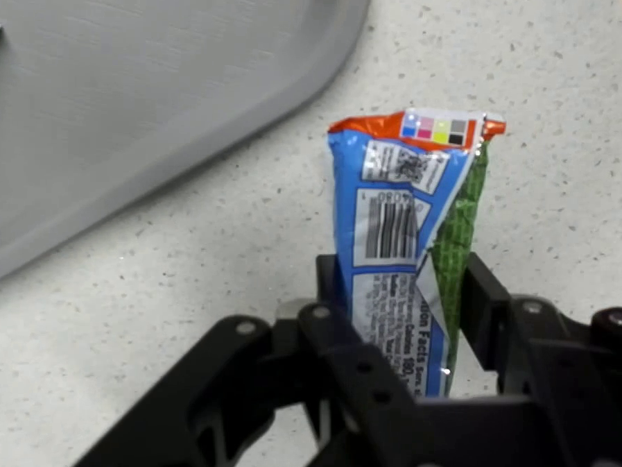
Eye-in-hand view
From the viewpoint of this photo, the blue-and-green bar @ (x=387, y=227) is 14.1 cm away.
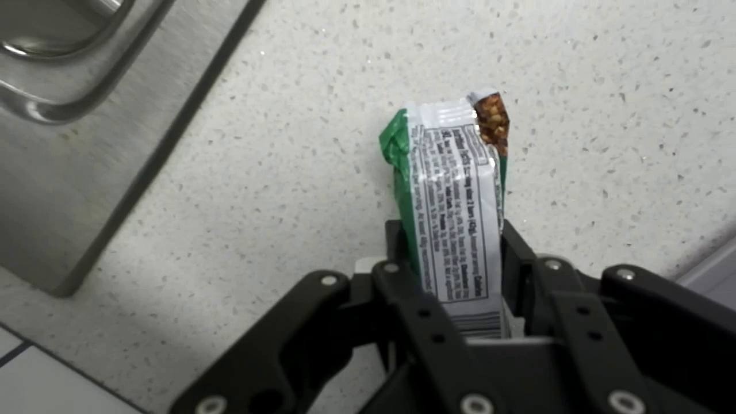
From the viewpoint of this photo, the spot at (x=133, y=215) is 21.1 cm away.
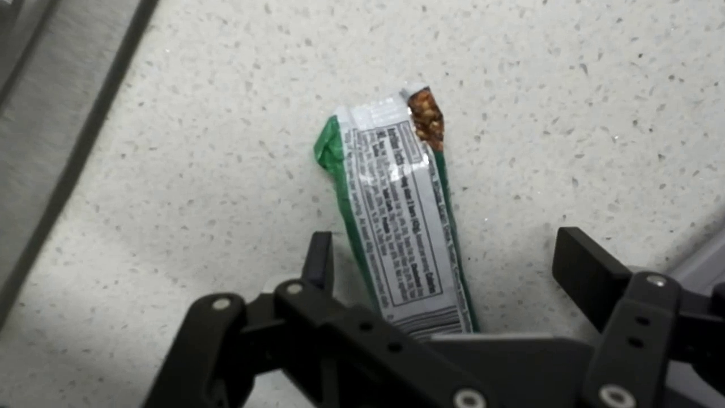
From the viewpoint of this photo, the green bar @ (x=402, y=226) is 14.7 cm away.
